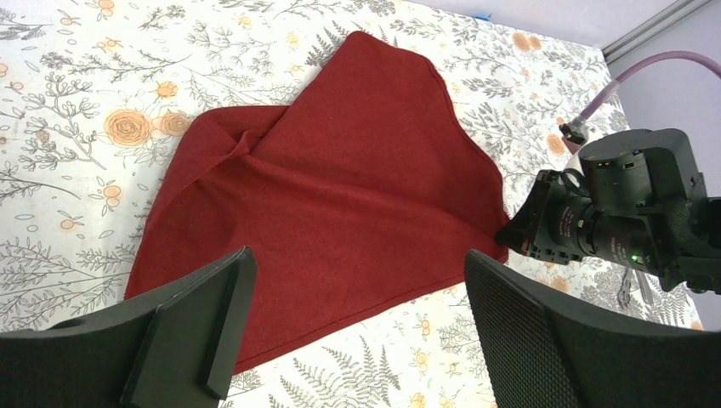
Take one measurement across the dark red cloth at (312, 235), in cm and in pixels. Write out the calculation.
Actual span ≈ 25.5 cm
Edge pixels: (244, 107), (358, 320)
Apparent span = √((358 - 244)² + (320 - 107)²) = 242 px
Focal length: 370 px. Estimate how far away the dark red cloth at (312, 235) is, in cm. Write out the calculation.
Distance from the camera = focal length · actual span / apparent span = 370 · 25.5 / 242 = 39.0 cm
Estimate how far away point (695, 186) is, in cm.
27.5
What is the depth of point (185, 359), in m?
0.092
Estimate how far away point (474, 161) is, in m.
0.501
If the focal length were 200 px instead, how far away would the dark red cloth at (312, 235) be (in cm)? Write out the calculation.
Distance from the camera = focal length · actual span / apparent span = 200 · 25.5 / 242 = 21.1 cm
